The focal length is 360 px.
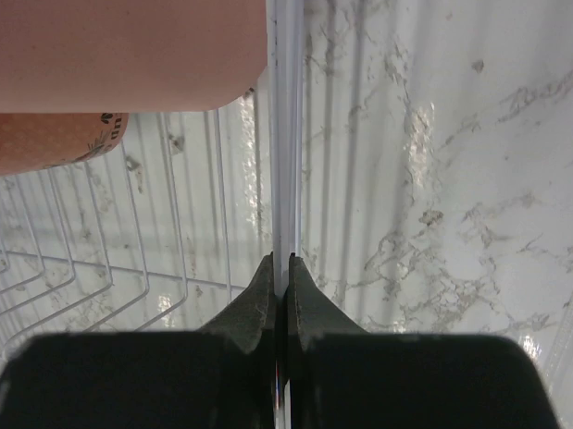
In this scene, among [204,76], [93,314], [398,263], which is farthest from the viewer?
[93,314]

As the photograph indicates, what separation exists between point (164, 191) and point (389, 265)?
0.154m

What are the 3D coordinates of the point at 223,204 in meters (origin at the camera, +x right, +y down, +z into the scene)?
(-0.040, -0.006, 0.233)

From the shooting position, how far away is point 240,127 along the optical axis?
0.212m

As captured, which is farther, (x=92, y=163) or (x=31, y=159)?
(x=92, y=163)

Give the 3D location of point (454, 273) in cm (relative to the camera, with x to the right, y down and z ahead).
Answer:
(10.3, 3.6, 22.0)

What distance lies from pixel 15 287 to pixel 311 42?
0.314m

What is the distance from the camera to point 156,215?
0.250m

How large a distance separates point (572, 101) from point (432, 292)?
4.99 inches

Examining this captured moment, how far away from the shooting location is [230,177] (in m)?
0.226

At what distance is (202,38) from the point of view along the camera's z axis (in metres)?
0.136

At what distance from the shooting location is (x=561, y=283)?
0.682 feet

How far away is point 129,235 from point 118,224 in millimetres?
11

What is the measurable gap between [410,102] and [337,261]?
105mm

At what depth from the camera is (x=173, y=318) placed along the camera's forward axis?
286 millimetres

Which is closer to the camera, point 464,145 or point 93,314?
point 464,145

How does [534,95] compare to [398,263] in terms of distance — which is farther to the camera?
[398,263]

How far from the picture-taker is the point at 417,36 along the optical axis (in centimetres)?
17.4

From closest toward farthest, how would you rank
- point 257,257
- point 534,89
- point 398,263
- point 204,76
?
point 204,76
point 534,89
point 398,263
point 257,257

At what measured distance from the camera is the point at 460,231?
8.21 inches

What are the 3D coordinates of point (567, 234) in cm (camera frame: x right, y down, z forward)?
(15.5, 1.1, 19.6)

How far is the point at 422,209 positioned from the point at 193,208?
0.475ft

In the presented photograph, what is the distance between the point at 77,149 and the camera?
177 millimetres
